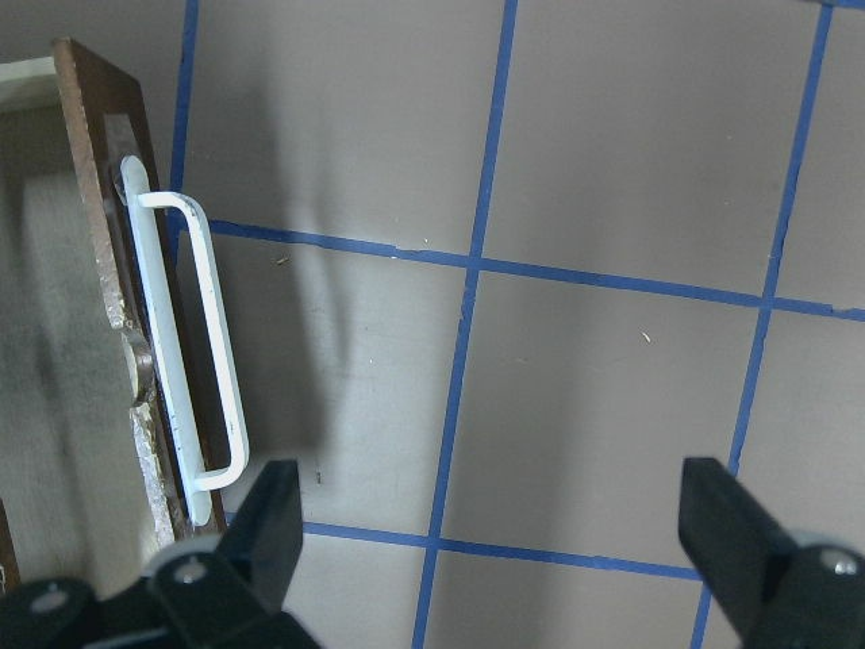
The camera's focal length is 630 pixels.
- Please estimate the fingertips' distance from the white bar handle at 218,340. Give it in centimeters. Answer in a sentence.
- The white bar handle at 218,340 sits 24.1 centimeters from the gripper's fingertips.
